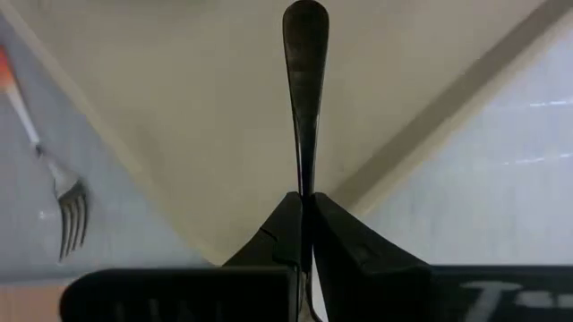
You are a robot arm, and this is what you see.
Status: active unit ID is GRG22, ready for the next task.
**What is the distance between the camera and the point at (219, 138)? Measure in mm.**
Roughly 231 millimeters from the viewpoint.

**The point at (496, 195) or the dark spoon at (305, 98), which one's closer?**
The dark spoon at (305, 98) is closest.

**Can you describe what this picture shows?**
A black gripper holds a dark, slender utensil upright in front of a beige tray, with a fork lying off to the left on a greyish surface.

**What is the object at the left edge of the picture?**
It is a fork.

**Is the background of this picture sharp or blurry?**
Somewhat blurry

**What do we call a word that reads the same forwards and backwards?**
A word that reads the same in both directions is called a palindrome.

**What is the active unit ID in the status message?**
GRG22

**How far from the camera would you say the point at (233, 80) is? Measure in mm.**
It's roughly 231 millimeters from the lens.

